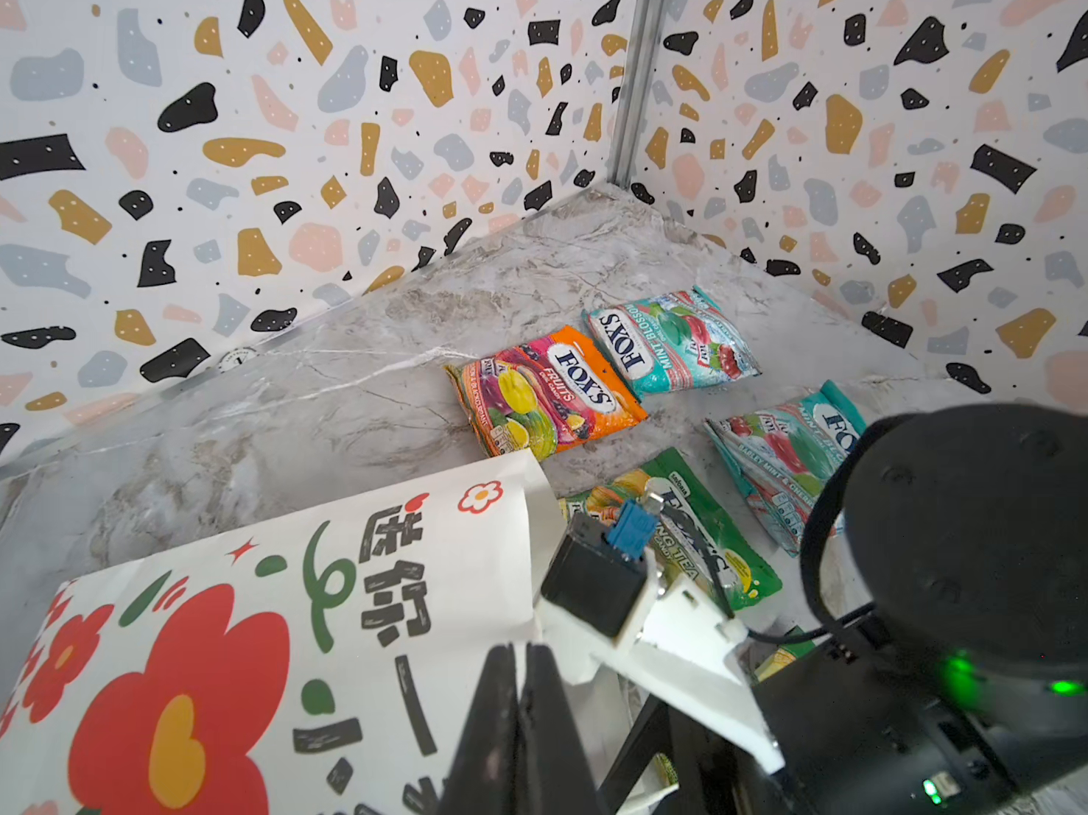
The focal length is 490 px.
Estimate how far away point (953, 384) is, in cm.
54.4
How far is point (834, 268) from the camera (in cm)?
65.2
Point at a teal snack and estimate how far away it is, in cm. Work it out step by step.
Location: (671, 341)
Endpoints: (611, 359), (736, 329)
Apparent span = √((736 − 611)² + (359 − 329)²) = 129 px
Physical span ≈ 14.1 cm
Depth = focal length × physical span ÷ apparent span = 490 × 14.1 ÷ 129 = 53.6 cm
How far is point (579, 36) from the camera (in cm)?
61.7
